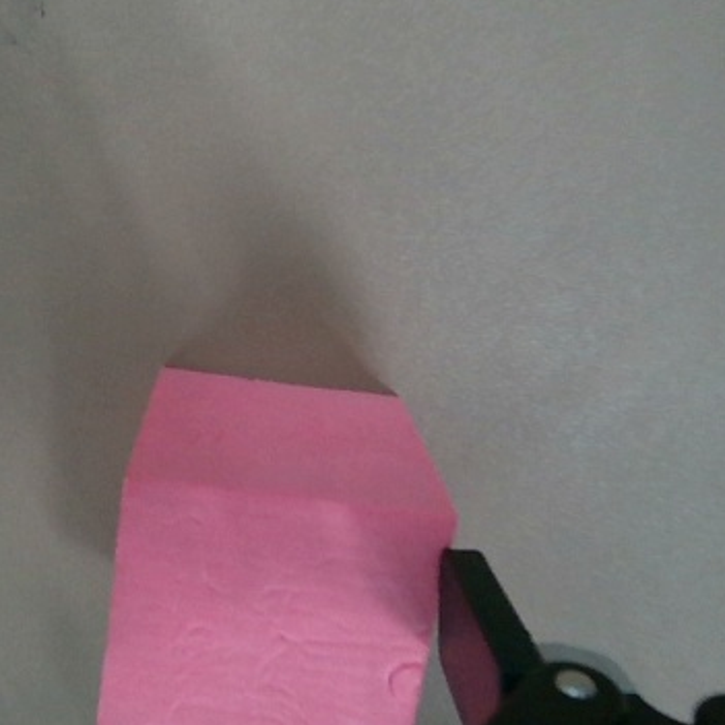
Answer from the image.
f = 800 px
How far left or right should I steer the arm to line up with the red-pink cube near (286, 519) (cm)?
1.6 cm to the right
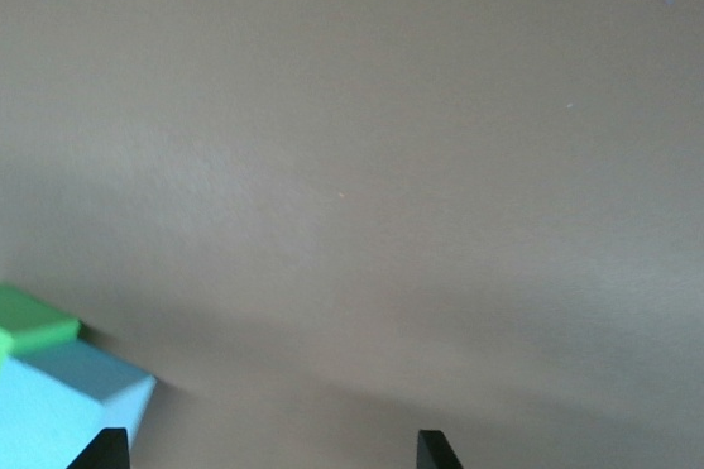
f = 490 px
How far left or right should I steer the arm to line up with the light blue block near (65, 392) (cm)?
11.0 cm to the left
